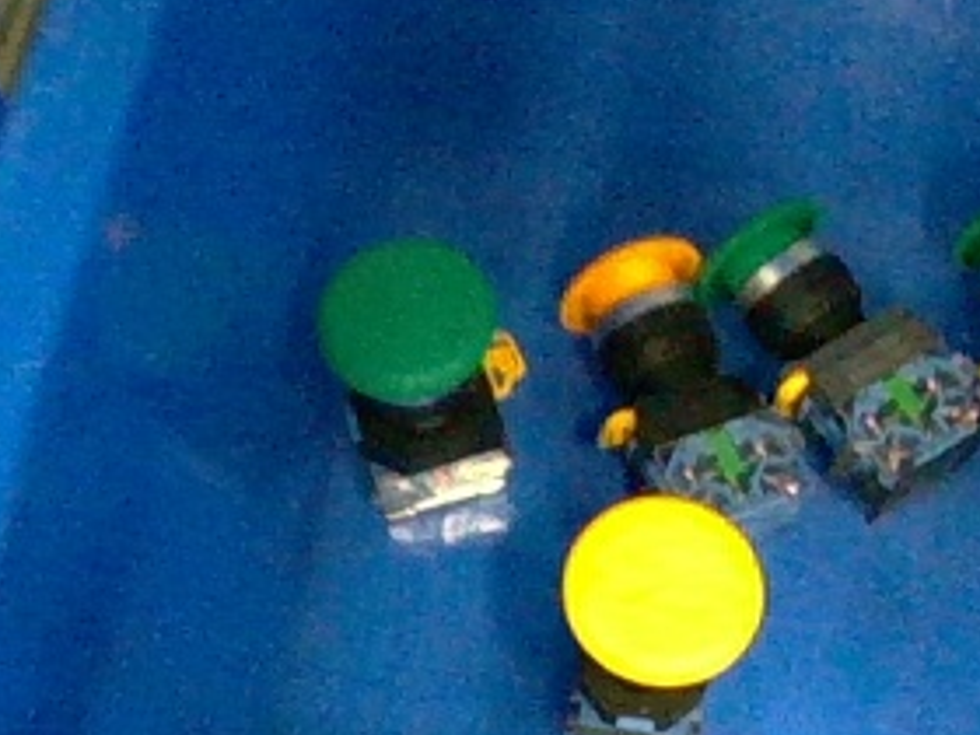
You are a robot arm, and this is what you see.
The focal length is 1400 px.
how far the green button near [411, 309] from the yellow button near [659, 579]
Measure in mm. About 81 mm
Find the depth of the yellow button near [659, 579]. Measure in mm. About 265 mm
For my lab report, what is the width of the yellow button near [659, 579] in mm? About 38 mm
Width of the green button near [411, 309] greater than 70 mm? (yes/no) No
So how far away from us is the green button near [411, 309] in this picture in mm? About 297 mm
